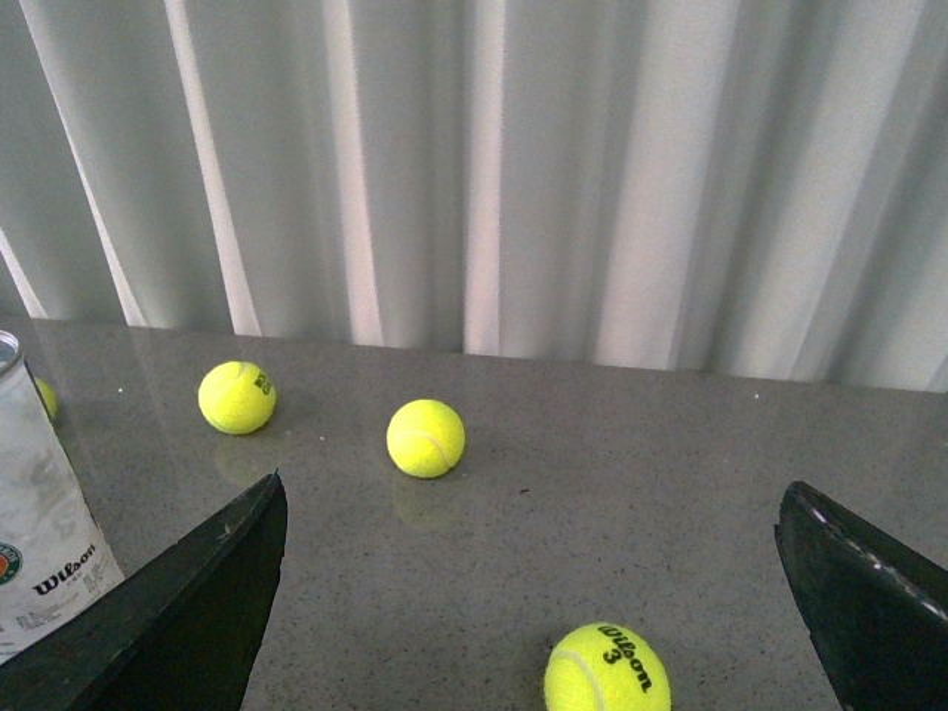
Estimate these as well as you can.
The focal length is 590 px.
[request] How far does the hand have to reach forward to get level with the tennis ball @ (x=603, y=667)? A rough figure will do.
[reply] 0.11 meters
[request] Align with the tennis ball @ (x=603, y=667): left or right?
[reply] Right
[request] by how far is the tennis ball @ (x=603, y=667) above or below the gripper axis in the wrist cam image
A rough figure will do.
[reply] 0.22 meters down
